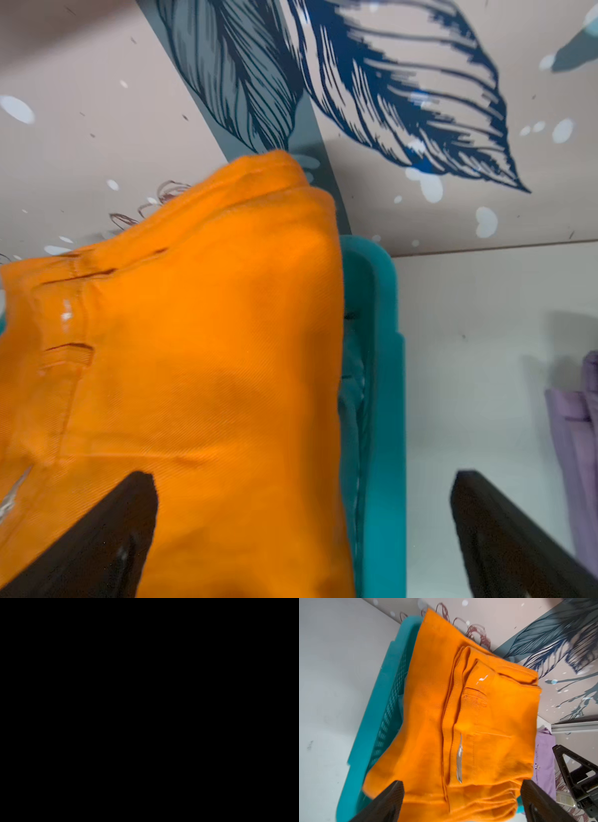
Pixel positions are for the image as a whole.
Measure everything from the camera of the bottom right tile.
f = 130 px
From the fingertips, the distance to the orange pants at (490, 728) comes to 14.5 centimetres.
